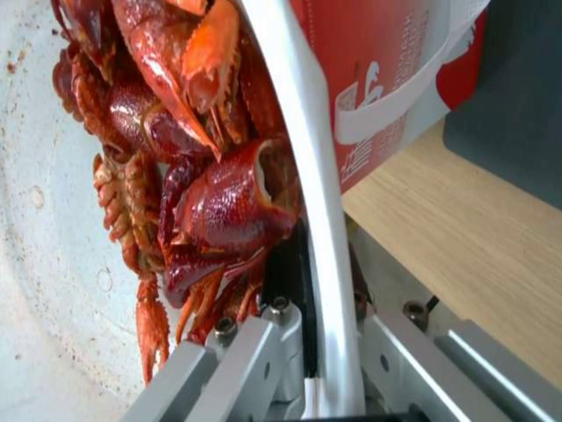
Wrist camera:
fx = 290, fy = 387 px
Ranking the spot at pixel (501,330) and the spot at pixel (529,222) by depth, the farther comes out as the spot at pixel (501,330).
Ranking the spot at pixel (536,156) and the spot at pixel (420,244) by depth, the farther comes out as the spot at pixel (420,244).
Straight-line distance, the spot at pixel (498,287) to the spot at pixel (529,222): 4.2 inches.
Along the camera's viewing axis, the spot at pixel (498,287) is 17.4 inches out.
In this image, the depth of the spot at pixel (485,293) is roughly 18.4 inches.
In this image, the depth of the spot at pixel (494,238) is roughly 16.4 inches.
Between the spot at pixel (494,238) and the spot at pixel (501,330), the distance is 5.2 inches.
